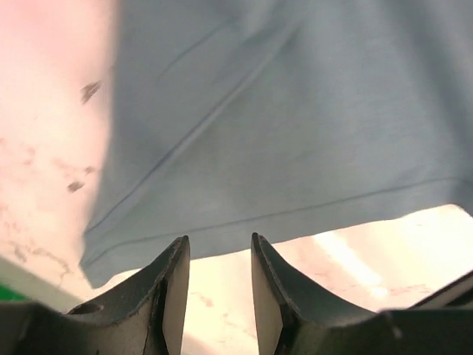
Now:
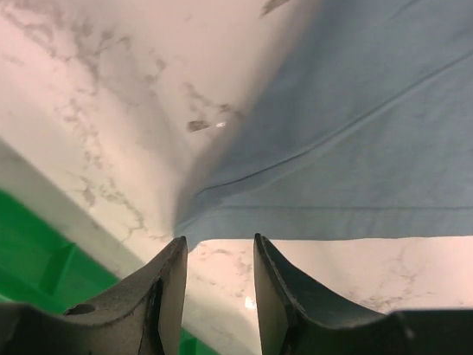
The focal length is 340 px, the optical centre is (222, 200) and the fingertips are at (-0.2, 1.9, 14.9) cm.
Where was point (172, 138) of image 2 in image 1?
[60, 199]
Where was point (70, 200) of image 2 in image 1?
[7, 260]
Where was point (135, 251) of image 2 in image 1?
[72, 292]
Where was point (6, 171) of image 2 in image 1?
out of view
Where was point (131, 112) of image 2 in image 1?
[25, 188]
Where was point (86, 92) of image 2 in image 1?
out of view
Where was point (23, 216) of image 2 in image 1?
out of view
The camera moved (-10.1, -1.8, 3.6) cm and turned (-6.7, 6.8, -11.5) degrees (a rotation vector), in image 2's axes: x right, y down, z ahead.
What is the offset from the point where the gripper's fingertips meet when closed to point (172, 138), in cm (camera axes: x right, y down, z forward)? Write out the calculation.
Same point in image 1: (60, 199)
Lens distortion: small
Corrected for the turn = (60, 199) rotated by (6.7, -6.8, 11.5) degrees = (13, 119)
Shift in x = 13 - 172 = -159 px
Pixels from centre = 13 - 222 = -209 px
Depth = (focal length * move right - pixels from centre * move ahead) / shift = (340 * (-10.1) - (-209) * 3.6) / (-159) = (-3434 - (-752.4)) / (-159) = -2681.6 / (-159) = 16.9 cm
Right of the camera = (x - centre x) * depth / focal length = (172 - 222) * 16.9 / 340 = -2.5 cm
Down from the camera = (y - centre y) * depth / focal length = (138 - 200) * 16.9 / 340 = -3.1 cm
From the fingertips = (right, down, depth) - fingertips = (-2.5, -3.1, 16.9) - (-0.2, 1.9, 14.9) = (-2.3, -5.0, 2.0) cm
Between the fingers? no
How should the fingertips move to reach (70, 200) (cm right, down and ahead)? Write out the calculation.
Same point in image 1: (7, 260)
Lens distortion: small
Corrected for the turn = (7, 260) rotated by (6.7, -6.8, 11.5) degrees = (-57, 172)
Shift in x = -57 - 70 = -127 px
Pixels from centre = -57 - 222 = -279 px
Depth = (focal length * move right - pixels from centre * move ahead) / shift = (340 * (-10.1) - (-279) * 3.6) / (-127) = (-3434 - (-1004.4)) / (-127) = -2429.6 / (-127) = 19.1 cm
Right of the camera = (x - centre x) * depth / focal length = (70 - 222) * 19.1 / 340 = -8.5 cm
Down from the camera = (y - centre y) * depth / focal length = (200 - 200) * 19.1 / 340 = 0.0 cm
From the fingertips = (right, down, depth) - fingertips = (-8.5, 0.0, 19.1) - (-0.2, 1.9, 14.9) = (-8.3, -1.9, 4.2) cm
Between the fingers? no
